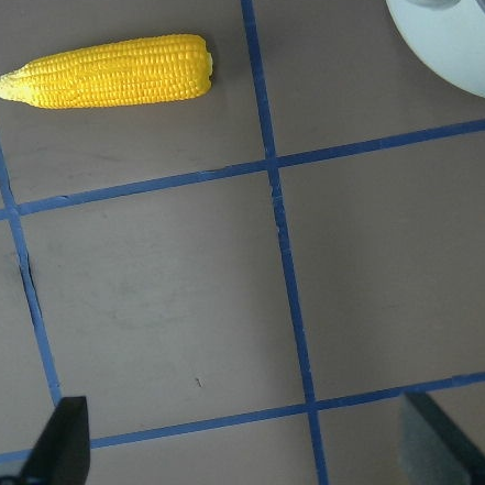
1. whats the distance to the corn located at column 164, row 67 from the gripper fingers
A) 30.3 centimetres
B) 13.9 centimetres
A
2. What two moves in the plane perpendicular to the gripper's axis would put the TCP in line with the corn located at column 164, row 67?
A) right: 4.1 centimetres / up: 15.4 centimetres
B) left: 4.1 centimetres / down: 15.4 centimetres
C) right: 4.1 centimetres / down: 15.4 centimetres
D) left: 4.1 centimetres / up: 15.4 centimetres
D
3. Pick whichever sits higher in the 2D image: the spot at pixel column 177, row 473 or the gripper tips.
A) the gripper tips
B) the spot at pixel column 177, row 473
A
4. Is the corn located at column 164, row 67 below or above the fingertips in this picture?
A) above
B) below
A
